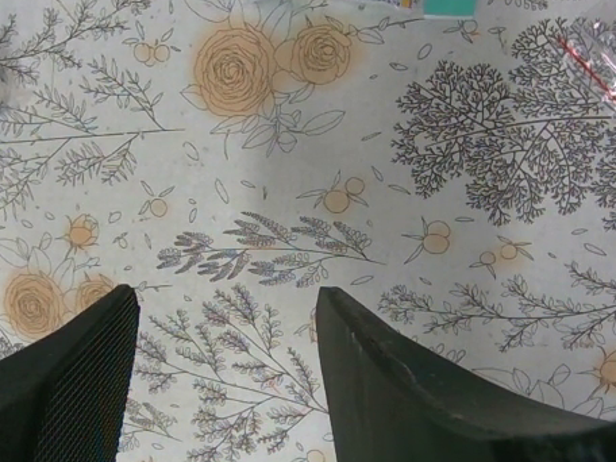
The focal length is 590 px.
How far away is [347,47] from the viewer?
0.862 ft

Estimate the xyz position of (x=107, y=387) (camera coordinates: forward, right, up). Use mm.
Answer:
(111, -40, -31)

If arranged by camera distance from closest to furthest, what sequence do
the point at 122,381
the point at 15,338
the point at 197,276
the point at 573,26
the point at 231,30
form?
1. the point at 122,381
2. the point at 573,26
3. the point at 231,30
4. the point at 197,276
5. the point at 15,338

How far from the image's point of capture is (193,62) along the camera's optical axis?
0.275 metres

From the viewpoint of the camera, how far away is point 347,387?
0.377ft

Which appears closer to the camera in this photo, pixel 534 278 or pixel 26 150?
pixel 534 278

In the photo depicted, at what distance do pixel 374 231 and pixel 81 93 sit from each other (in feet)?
0.534

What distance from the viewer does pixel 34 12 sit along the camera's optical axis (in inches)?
11.19

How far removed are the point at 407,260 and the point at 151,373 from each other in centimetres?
14.6

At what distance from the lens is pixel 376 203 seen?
0.891 feet

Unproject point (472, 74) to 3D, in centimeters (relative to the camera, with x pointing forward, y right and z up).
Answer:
(25.7, 6.8, 6.6)

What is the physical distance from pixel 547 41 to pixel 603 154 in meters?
0.051

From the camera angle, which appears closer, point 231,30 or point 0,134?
point 231,30

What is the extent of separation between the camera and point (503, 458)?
0.051 m

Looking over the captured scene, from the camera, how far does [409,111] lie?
0.263 m

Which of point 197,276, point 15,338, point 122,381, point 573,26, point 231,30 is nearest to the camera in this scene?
point 122,381

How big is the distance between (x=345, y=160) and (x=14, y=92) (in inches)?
7.05

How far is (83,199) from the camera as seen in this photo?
296 mm

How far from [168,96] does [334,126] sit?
83 millimetres

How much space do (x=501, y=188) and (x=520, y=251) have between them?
0.029 meters

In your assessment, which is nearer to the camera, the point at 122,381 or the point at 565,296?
the point at 122,381

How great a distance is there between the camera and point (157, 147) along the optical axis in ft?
0.934

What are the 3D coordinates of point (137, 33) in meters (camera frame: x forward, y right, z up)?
(0.277, -0.084, 0.097)
